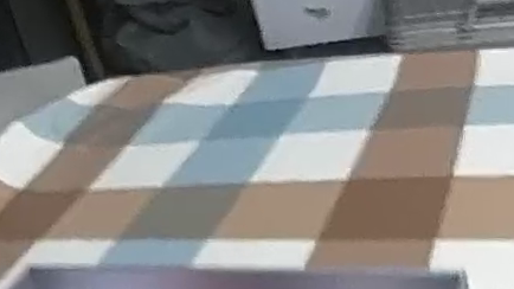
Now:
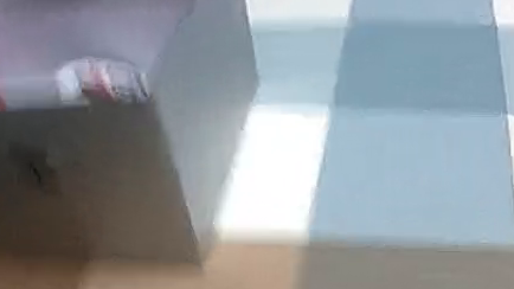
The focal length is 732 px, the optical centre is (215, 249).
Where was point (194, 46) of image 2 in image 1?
out of view
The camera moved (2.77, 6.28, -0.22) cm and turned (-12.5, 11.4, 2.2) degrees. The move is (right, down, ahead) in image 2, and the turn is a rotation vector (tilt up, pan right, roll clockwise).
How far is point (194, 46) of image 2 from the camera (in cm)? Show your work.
In image 1: out of view, so can't triangulate
Depth ≈ 20.1 cm
